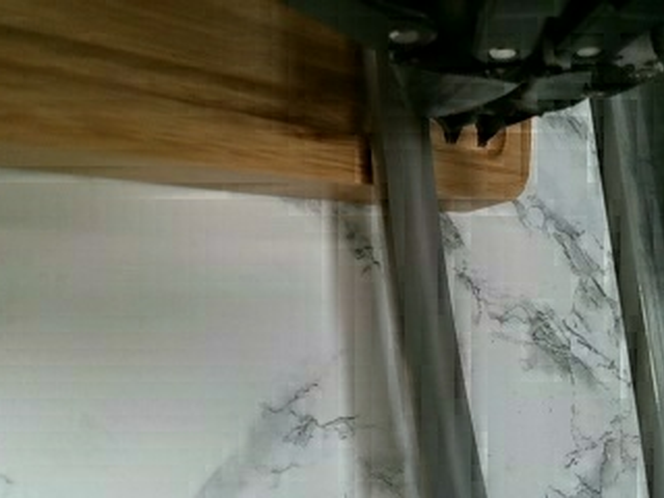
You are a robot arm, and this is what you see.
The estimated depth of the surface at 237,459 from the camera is 167 mm.
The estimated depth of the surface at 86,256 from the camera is 152 mm.
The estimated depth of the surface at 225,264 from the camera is 174 mm.
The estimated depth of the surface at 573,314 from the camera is 272 mm.
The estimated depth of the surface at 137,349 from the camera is 156 mm.
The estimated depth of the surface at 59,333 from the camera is 146 mm.
